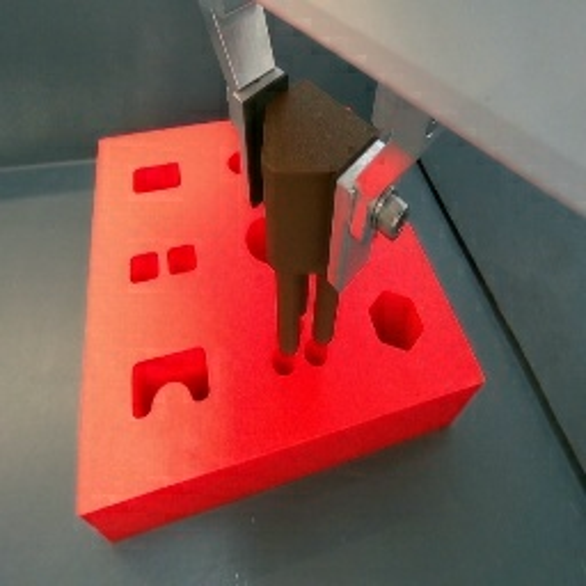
- Say whether the surface at column 477, row 307 sits closer to the lens than the surface at column 296, row 500 does.
- No
- Is the surface at column 62, row 131 more in the foreground than the surface at column 181, row 548?
- No
- Please tell me the depth of the surface at column 209, row 51 as seen from the camera. Answer in centimeters. Roughly is fine.
- Roughly 34 centimeters
